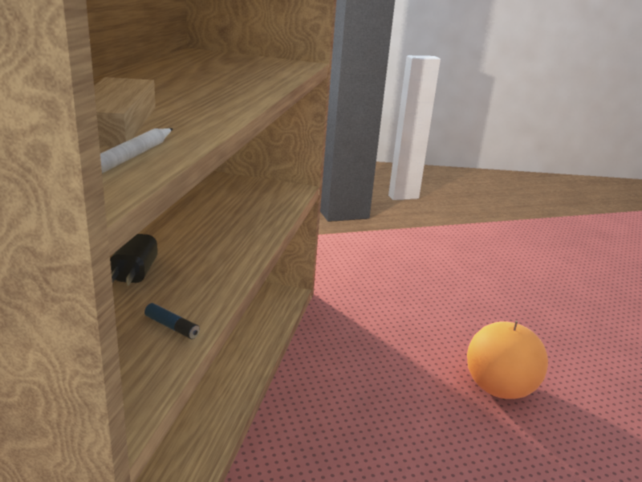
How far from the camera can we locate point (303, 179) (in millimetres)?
691

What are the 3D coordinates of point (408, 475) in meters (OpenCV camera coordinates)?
(0.075, 0.199, 0.513)

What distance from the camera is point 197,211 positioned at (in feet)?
1.98

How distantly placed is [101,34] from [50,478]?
0.35 meters

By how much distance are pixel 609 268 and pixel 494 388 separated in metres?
0.41

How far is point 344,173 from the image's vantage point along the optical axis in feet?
8.28

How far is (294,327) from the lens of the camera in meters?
0.68

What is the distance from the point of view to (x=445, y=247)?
3.015 ft

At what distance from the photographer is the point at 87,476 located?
298 millimetres

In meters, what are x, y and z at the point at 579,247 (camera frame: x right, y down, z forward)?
(0.405, 0.011, 0.951)

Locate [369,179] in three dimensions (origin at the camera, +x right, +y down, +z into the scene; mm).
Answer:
(207, -261, 2575)

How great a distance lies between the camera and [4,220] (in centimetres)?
24.3

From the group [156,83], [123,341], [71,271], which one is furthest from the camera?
[156,83]

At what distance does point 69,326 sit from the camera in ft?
0.85

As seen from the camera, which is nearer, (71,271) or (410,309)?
(71,271)

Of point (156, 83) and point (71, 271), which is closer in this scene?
point (71, 271)

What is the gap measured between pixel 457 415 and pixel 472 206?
2.40 meters

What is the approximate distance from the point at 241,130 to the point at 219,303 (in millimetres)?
136

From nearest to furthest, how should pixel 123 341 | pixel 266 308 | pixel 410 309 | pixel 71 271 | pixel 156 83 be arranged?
1. pixel 71 271
2. pixel 123 341
3. pixel 156 83
4. pixel 266 308
5. pixel 410 309

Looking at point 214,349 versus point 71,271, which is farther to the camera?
point 214,349

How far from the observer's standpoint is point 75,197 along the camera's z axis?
23.0 cm

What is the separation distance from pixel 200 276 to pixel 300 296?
258 millimetres

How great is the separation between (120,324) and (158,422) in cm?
10.5
